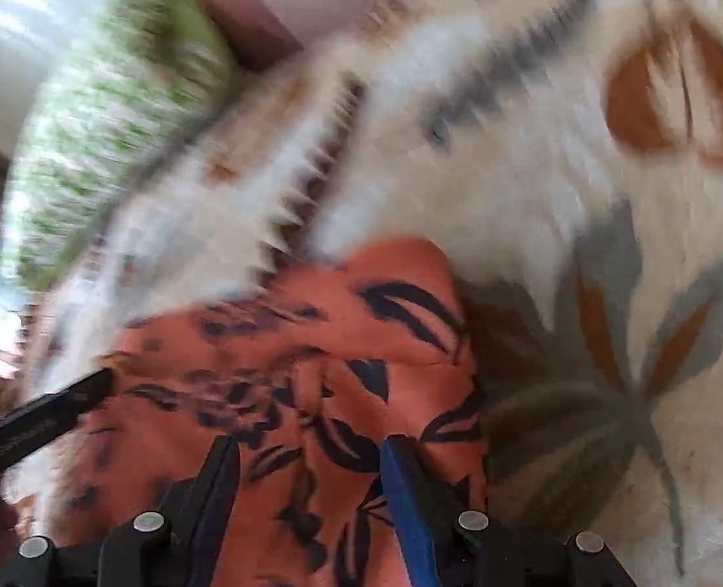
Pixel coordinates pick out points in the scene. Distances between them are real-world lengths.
The distance of pixel (234, 559) from pixel (21, 133) is about 51.8 inches.
The distance separating pixel (329, 156) and pixel (39, 297) is roughly 25.0 inches.
Pixel (234, 559) appears at a camera distance of 4.5 inches.
Between pixel (300, 256) and pixel (131, 104), the one that comes first in depth is pixel (300, 256).
